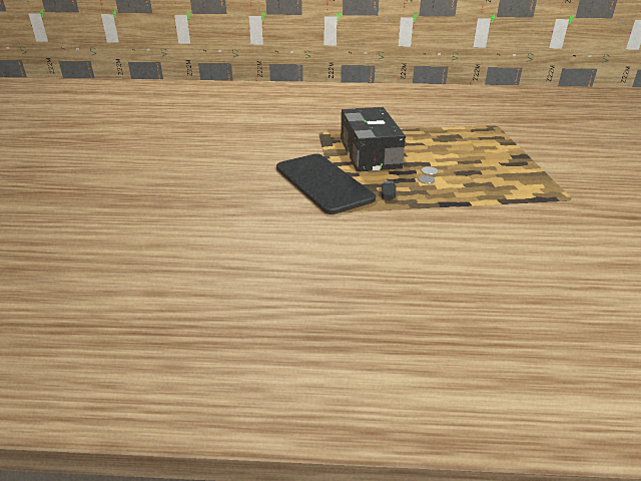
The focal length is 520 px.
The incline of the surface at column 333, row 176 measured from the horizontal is 0 degrees.
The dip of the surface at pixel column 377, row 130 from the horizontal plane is 0 degrees.
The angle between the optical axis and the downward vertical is 56 degrees.
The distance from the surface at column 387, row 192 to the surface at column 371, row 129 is 0.11 metres.
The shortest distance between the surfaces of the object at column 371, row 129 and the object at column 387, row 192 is 0.04 metres.
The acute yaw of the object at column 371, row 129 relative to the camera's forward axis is 9 degrees.
